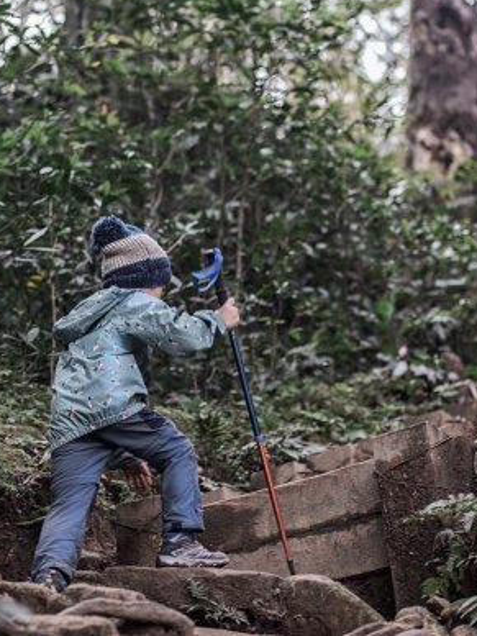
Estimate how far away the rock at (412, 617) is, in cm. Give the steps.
Endpoints: (394, 619), (436, 622)
Actual size ≈ 15.8 cm
Size in pixels = sqrt((436 - 394)^2 + (622 - 619)^2) = 42 px
Focal length ≈ 1100 px
Depth = focal length * actual size / size in pixels = 1100 * 15.8 / 42 = 413.8 cm
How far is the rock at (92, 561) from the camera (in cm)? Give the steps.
Endpoints: (78, 563), (111, 563)
Actual size ≈ 15.9 cm
Size in pixels = 111 - 78 = 33 px
Depth = focal length * actual size / size in pixels = 1100 * 15.9 / 33 = 530.0 cm
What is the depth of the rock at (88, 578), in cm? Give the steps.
Endpoints: (76, 575), (103, 579)
Actual size ≈ 12.2 cm
Size in pixels = sqrt((103 - 76)^2 + (579 - 575)^2) = 27 px
Depth = focal length * actual size / size in pixels = 1100 * 12.2 / 27 = 497.0 cm
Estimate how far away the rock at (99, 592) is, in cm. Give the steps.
Endpoints: (62, 593), (138, 592)
Actual size ≈ 26.7 cm
Size in pixels = sqrt((138 - 62)^2 + (593 - 592)^2) = 76 px
Depth = focal length * actual size / size in pixels = 1100 * 26.7 / 76 = 386.4 cm
